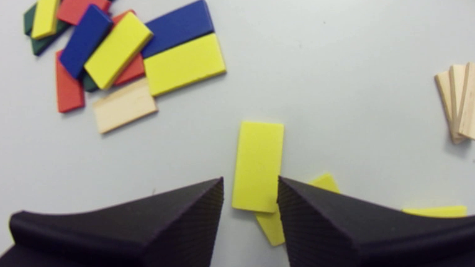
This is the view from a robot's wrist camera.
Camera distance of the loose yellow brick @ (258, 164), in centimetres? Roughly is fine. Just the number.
13
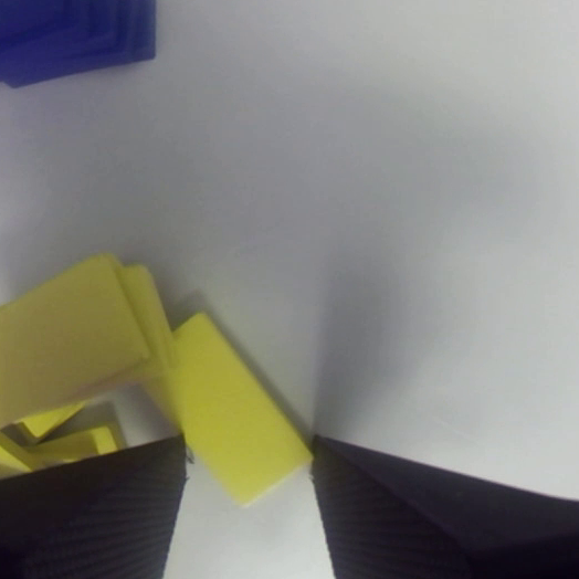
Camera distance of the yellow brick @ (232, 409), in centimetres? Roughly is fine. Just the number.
11
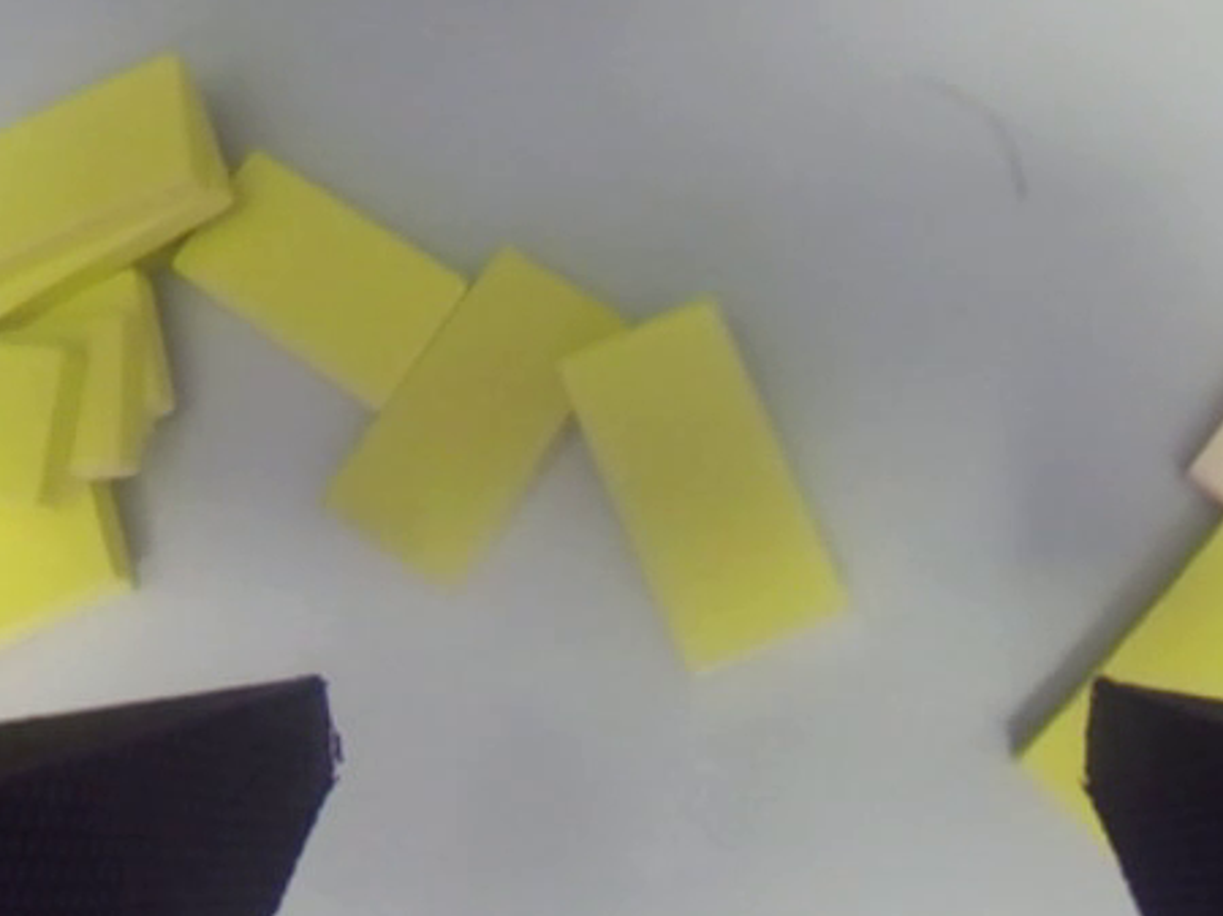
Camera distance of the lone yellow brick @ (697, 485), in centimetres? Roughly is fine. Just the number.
15
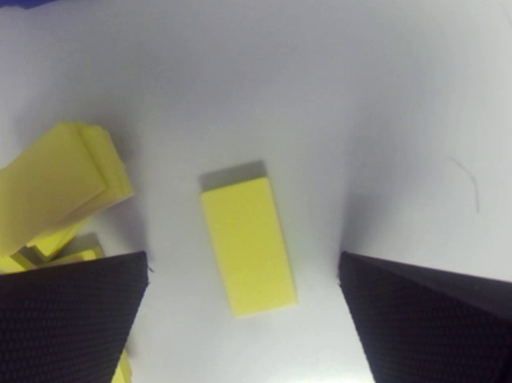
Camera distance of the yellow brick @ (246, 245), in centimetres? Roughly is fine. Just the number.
11
